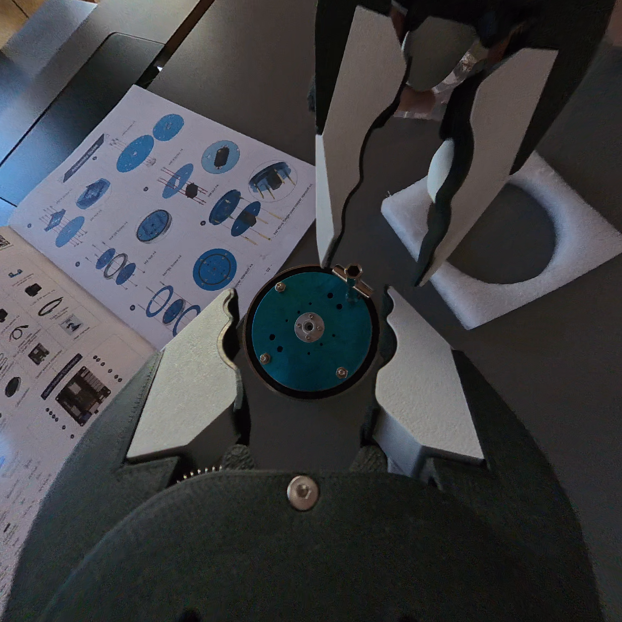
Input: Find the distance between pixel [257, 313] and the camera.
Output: Maybe 183 millimeters.
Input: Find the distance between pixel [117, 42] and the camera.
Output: Maybe 331 millimeters.
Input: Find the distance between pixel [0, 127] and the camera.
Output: Maybe 322 millimeters.
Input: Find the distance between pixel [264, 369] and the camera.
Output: Maybe 172 millimeters.
